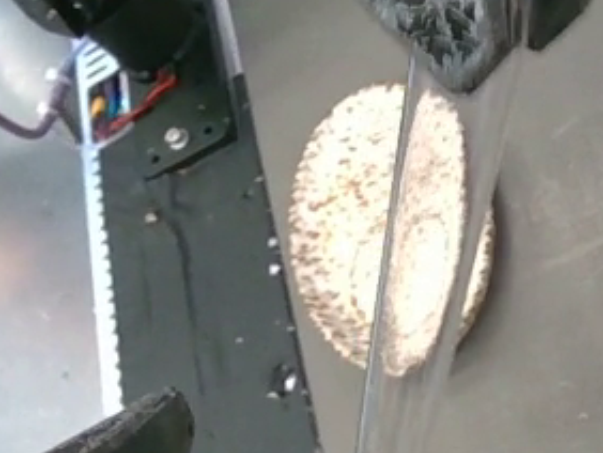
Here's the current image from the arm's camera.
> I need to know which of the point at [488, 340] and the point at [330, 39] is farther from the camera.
point at [330, 39]
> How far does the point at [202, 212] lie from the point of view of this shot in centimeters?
52.2
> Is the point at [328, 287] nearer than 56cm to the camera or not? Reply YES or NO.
YES
